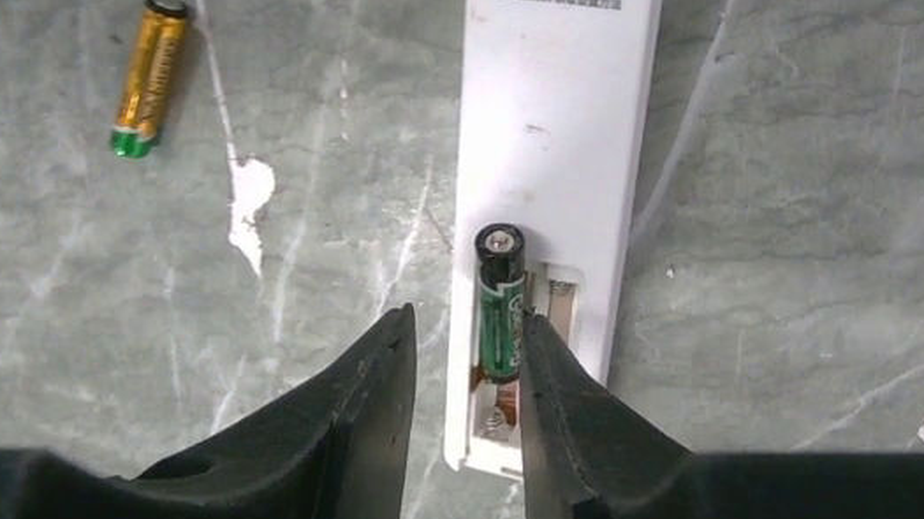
Q1. Should the end effector go left or right so it's aligned with the slim white rectangular remote control seen at (564, 78)? Tell me briefly.
A1. Right, I think.

Q2. How far left or right of the fingertips is the copper-orange cylindrical battery seen at (150, 76)? Tell me briefly.
A2. I'd say 80 mm left.

Q3. gripper pushed 18 mm where it points... still short of the slim white rectangular remote control seen at (564, 78)? Answer yes or no.
A3. yes

Q4. How far from the camera would you say the copper-orange cylindrical battery seen at (150, 76) is? Tell me briefly.
A4. Approximately 189 mm.

